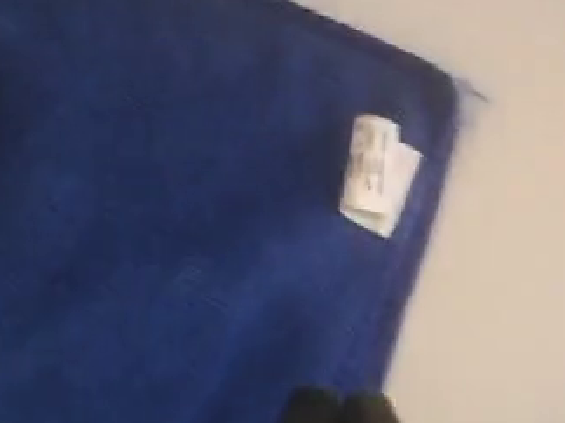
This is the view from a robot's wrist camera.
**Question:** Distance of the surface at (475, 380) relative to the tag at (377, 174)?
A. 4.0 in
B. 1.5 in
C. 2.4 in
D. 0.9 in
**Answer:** C

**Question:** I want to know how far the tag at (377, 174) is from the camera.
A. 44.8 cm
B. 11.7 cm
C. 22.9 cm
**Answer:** C

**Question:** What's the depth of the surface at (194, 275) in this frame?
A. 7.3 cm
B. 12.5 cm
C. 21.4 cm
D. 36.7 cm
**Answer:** C

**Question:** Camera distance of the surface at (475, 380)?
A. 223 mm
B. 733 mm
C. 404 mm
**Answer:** A

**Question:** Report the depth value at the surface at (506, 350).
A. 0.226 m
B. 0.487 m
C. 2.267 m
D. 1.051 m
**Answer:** A

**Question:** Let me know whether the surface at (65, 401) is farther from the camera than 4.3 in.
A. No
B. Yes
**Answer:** B

